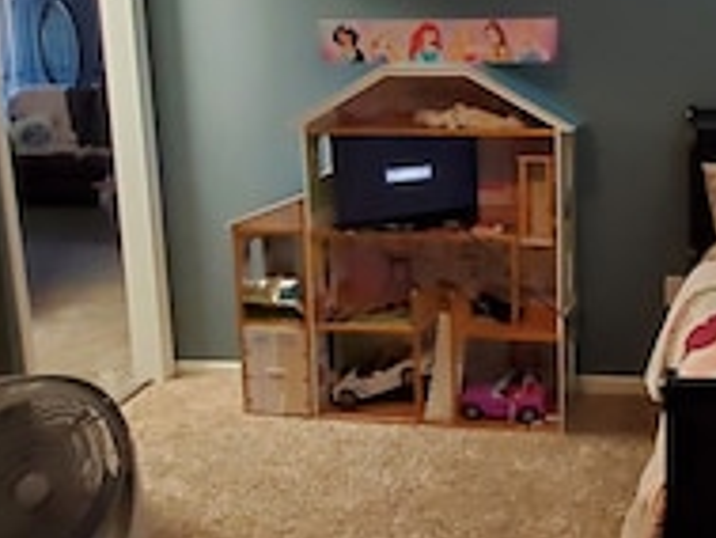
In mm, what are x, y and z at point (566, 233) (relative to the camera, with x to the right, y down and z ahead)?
(735, -125, 3135)

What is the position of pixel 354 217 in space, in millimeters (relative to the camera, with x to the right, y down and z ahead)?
(17, -178, 3177)

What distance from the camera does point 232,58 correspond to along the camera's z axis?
3.59 m

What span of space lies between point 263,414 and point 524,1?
1.72 meters

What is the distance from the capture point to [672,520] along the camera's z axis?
153cm

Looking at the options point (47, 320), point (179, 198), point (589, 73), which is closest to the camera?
point (589, 73)

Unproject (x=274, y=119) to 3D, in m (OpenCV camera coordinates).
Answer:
(-0.27, -0.57, 3.60)

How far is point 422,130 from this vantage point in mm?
3106

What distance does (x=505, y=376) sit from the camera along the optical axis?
3.34 m

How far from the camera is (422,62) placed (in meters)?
3.21

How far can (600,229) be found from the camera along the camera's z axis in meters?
3.27

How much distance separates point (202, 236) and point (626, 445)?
1817mm

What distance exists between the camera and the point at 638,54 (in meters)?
3.07

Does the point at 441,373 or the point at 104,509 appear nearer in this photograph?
the point at 104,509

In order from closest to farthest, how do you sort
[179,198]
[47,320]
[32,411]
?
1. [32,411]
2. [179,198]
3. [47,320]

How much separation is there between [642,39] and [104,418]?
79.6 inches

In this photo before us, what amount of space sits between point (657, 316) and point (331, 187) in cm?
126

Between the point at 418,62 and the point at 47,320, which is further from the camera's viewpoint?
the point at 47,320

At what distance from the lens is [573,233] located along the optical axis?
3288mm

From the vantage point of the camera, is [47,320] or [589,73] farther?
[47,320]

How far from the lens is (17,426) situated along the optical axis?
2.41 metres

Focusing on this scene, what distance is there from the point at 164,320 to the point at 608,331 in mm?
1708

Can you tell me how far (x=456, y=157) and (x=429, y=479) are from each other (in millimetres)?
1069
